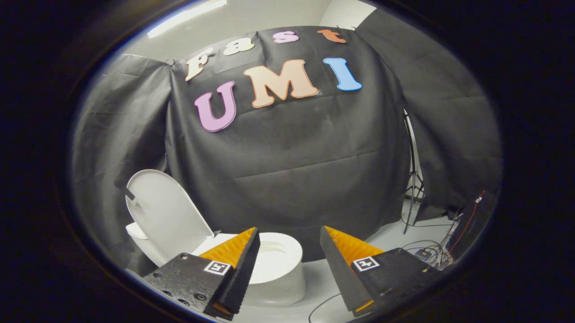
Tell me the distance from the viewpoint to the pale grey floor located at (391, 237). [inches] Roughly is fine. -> It's roughly 21 inches from the lens.
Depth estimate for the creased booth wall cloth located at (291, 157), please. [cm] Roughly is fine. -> Estimated at 62 centimetres.
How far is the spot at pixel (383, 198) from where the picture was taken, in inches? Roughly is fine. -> Roughly 25 inches from the viewpoint.
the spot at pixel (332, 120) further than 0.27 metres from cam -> Yes
